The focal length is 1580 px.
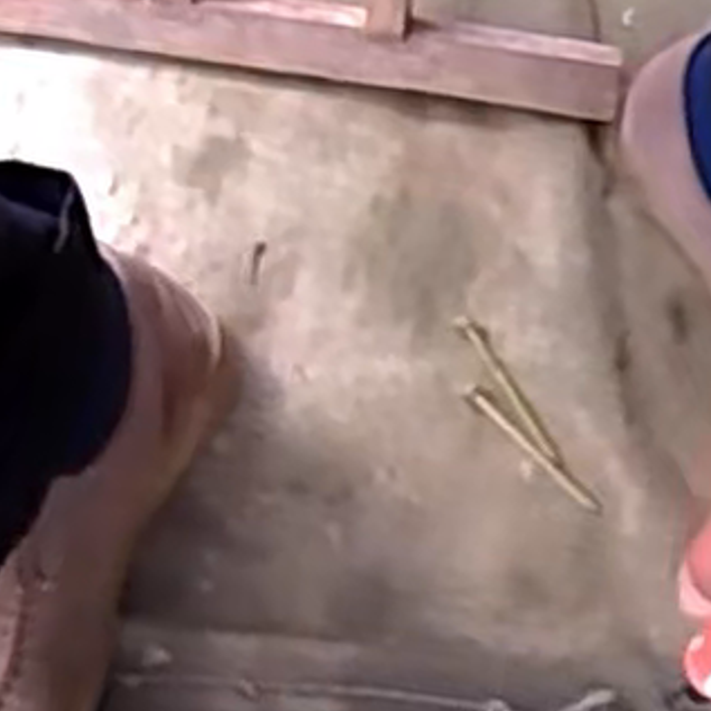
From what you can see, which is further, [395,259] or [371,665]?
[395,259]

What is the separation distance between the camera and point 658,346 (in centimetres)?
69.2

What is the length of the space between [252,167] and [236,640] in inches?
8.35

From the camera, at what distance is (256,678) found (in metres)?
0.64

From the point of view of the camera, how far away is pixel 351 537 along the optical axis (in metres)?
0.66

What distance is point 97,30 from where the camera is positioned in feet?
2.45

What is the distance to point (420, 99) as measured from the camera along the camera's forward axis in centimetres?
73.8

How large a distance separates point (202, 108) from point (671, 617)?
1.005 ft

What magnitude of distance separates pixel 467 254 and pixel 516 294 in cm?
3.1

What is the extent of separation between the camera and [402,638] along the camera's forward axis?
64.4 cm

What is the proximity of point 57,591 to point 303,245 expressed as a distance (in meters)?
0.20

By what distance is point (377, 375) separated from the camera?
27.12 inches

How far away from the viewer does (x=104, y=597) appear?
2.063 feet

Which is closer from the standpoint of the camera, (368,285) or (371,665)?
(371,665)

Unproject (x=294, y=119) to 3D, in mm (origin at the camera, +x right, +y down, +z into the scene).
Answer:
(-28, -108, 726)

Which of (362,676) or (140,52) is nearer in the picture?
(362,676)

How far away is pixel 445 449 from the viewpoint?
68.2 cm

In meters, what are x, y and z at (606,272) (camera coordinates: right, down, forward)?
(0.112, -0.037, 0.704)

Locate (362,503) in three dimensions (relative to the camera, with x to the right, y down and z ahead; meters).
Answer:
(0.003, 0.061, 0.668)

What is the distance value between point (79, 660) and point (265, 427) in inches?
5.01

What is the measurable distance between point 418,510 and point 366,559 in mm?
30
